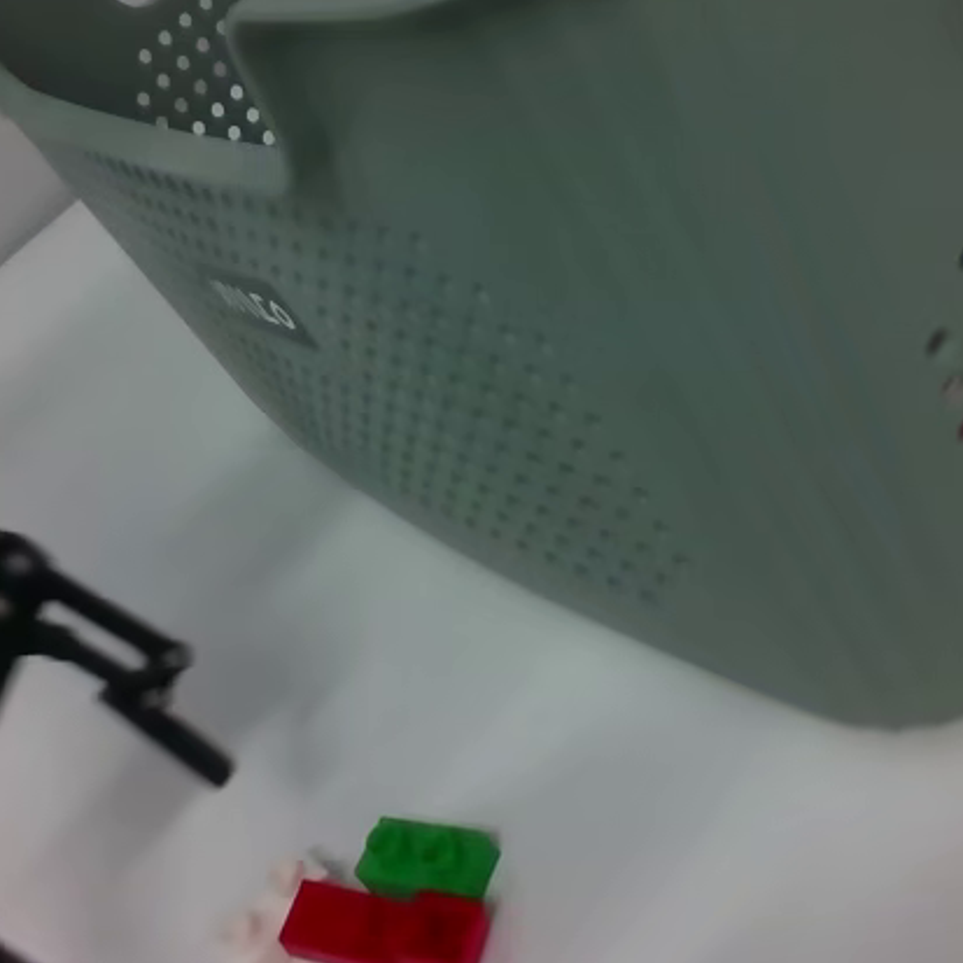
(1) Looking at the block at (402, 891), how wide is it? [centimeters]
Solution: 1.6cm.
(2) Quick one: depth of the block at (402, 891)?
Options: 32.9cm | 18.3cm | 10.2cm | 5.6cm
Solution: 32.9cm
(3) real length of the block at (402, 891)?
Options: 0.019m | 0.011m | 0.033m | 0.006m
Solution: 0.033m
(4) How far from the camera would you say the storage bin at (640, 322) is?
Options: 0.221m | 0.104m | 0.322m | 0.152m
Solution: 0.221m
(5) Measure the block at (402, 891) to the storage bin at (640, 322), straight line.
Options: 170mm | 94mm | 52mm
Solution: 170mm
